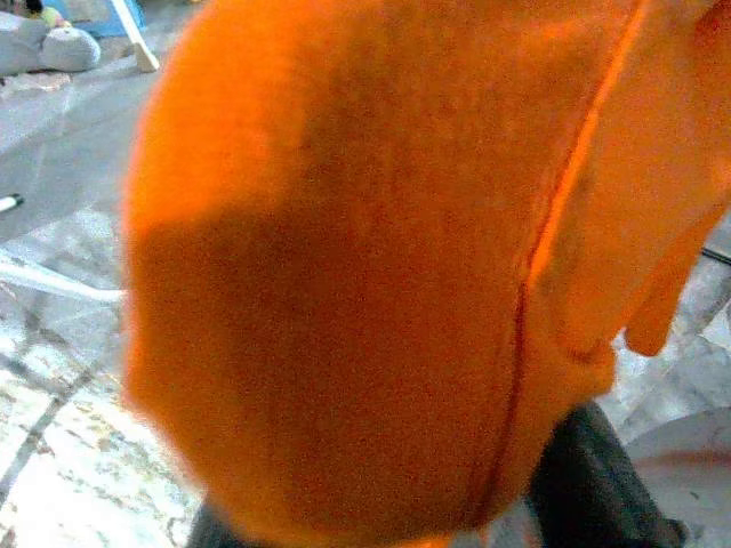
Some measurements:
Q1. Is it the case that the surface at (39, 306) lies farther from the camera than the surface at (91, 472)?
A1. yes

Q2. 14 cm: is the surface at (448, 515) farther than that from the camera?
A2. no

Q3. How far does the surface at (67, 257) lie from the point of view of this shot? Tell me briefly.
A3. About 95.2 cm from the camera.

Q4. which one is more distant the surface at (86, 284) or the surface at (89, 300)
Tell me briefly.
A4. I'd go with the surface at (86, 284).

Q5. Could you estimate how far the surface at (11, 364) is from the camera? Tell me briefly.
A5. About 80.9 cm from the camera.

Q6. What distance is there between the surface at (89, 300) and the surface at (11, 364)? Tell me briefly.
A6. 22.0 cm or so.

